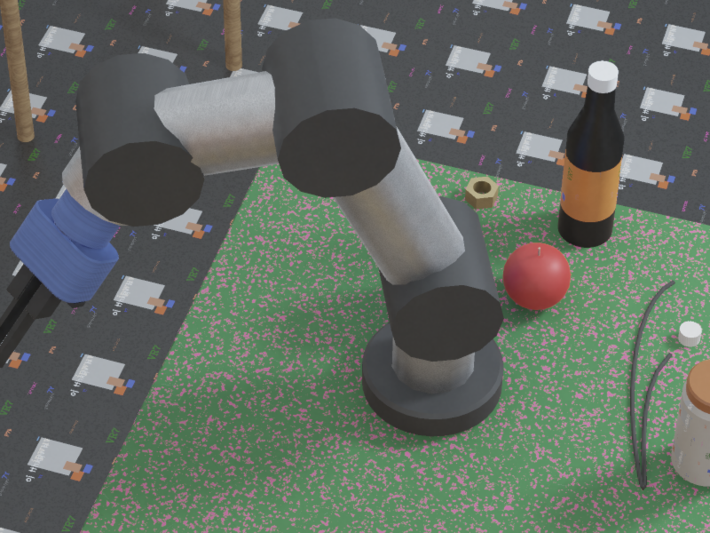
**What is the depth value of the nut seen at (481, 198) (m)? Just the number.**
2.59

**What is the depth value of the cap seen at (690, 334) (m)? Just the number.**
2.46

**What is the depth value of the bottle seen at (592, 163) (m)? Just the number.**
2.47

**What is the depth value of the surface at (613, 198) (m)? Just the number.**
2.52

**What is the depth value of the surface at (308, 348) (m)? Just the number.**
2.46

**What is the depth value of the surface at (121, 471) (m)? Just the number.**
2.35

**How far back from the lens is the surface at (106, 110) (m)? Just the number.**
2.16

